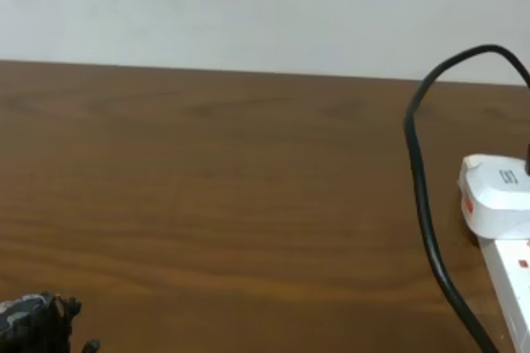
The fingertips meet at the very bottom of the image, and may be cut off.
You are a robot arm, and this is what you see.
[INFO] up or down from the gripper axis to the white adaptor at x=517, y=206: down
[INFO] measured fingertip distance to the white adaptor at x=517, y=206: 10.5 inches
